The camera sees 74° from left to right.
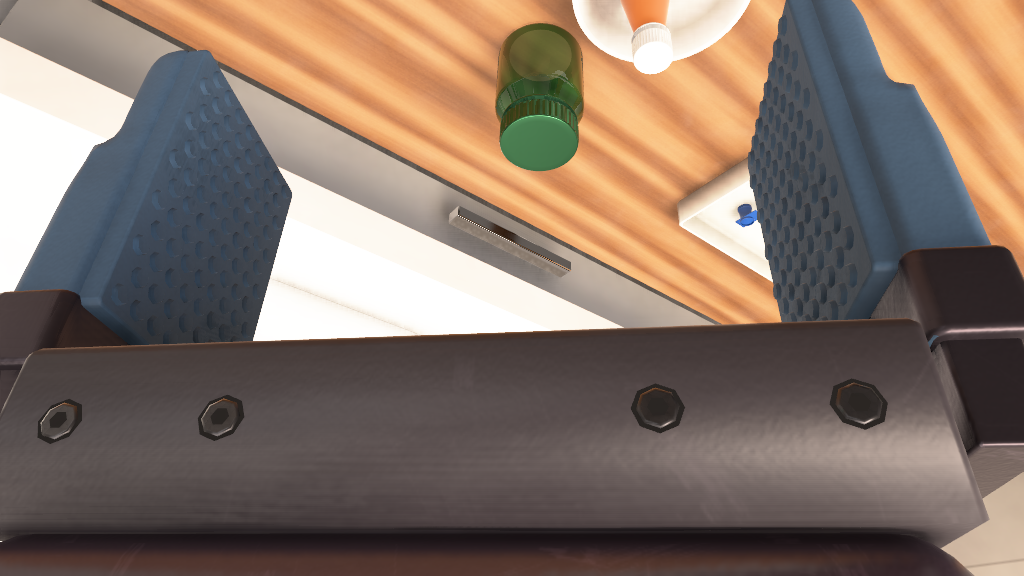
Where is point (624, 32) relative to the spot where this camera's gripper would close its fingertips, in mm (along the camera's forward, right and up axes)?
(358, 83, 149)

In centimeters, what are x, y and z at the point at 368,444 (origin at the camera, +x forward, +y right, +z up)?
(6.5, -1.4, -1.5)

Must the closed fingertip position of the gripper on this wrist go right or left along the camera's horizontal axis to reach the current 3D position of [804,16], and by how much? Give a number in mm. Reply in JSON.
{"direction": "right", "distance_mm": 46}

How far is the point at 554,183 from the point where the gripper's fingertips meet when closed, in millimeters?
540

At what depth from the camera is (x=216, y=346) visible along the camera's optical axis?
0.242 feet

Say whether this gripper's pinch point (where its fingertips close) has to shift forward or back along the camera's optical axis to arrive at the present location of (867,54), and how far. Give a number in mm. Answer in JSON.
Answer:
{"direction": "back", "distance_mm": 31}

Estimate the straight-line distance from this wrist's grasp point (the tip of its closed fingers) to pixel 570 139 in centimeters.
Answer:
36.2

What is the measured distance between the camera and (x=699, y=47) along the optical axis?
47.2 centimetres

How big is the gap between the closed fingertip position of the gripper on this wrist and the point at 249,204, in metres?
0.050

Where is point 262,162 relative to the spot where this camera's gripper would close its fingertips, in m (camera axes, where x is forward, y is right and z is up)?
(0.008, -0.047, -0.008)

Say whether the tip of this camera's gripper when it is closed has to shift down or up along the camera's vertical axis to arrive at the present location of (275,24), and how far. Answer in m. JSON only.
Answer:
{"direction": "up", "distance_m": 0.168}

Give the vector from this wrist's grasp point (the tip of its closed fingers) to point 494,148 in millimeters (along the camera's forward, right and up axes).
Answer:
(497, -14, 95)

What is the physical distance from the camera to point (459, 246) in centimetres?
84.4

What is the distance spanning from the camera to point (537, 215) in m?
0.702

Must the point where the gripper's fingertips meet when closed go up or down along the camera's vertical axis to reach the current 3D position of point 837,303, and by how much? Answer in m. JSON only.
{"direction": "down", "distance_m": 0.035}

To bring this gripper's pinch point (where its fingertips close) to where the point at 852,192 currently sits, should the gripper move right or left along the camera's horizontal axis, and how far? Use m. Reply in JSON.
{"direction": "right", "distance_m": 0.044}

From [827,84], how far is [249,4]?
51.1 cm

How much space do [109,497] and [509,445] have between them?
0.039 m

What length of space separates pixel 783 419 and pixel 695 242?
2.278 feet

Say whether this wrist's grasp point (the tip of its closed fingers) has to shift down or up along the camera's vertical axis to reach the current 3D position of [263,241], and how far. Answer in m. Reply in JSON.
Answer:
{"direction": "down", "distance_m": 0.024}
